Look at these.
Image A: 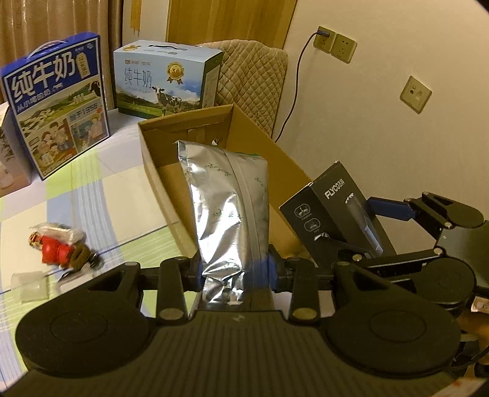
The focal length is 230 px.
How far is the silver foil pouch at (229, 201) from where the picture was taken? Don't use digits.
twelve centimetres

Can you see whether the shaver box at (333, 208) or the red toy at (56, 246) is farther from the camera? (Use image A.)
the red toy

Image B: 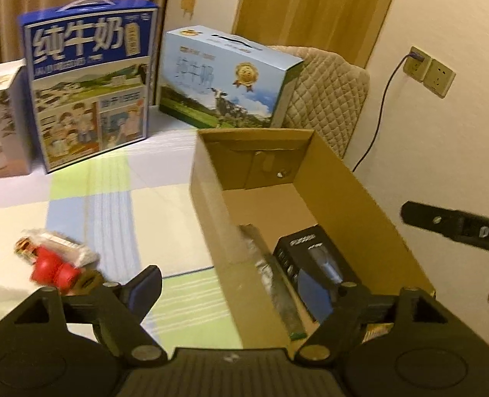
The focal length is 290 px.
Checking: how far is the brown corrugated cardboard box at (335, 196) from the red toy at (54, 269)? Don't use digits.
forty-three centimetres

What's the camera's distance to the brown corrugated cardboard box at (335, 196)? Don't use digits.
forty-six centimetres

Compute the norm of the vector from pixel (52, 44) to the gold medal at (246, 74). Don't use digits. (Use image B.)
thirty-five centimetres

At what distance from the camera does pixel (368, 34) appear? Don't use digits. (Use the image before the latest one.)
fifty-one centimetres

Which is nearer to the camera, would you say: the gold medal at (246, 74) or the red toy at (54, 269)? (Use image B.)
the red toy

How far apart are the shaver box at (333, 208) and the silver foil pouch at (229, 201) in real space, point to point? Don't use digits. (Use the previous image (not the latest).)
ten centimetres

